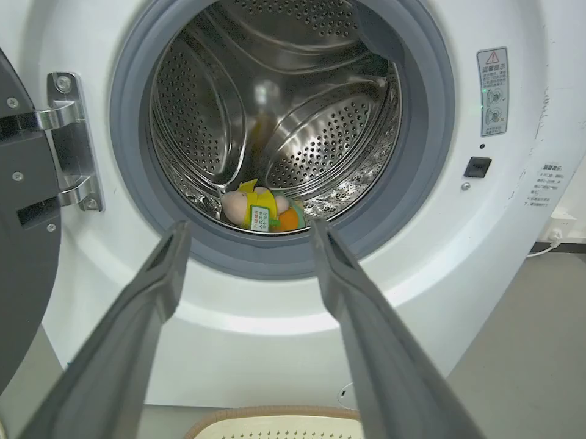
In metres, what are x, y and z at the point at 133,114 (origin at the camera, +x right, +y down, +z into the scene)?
(-0.150, -0.099, 0.263)

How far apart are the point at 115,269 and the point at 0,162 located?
0.178 m

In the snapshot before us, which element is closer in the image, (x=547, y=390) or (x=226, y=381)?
(x=226, y=381)

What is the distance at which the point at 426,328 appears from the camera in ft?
1.399

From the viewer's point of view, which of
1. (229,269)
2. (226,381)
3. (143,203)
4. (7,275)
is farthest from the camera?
(226,381)

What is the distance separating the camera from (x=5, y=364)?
0.794ft

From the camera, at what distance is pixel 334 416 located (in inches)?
16.16

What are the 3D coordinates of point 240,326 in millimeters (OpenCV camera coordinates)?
(-73, 145, 402)

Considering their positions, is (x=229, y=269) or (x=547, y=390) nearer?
(x=229, y=269)

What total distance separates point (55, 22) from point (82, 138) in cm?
9.9

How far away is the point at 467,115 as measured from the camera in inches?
11.82

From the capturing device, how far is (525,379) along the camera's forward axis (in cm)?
67.6

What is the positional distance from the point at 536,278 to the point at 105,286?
115.4cm

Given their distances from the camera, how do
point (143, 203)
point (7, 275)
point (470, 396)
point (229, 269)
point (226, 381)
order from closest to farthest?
point (7, 275), point (143, 203), point (229, 269), point (226, 381), point (470, 396)

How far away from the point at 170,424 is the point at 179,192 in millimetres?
403

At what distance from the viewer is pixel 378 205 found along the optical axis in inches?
14.82

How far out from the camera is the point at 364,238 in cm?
36.2

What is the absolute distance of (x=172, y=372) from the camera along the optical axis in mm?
437

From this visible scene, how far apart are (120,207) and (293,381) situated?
0.366 m

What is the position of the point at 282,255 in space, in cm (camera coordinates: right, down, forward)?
(-1.5, 4.8, 39.4)

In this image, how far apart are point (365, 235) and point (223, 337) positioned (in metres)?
0.233

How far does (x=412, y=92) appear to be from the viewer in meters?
0.303

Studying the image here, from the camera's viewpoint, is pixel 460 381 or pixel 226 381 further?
pixel 460 381
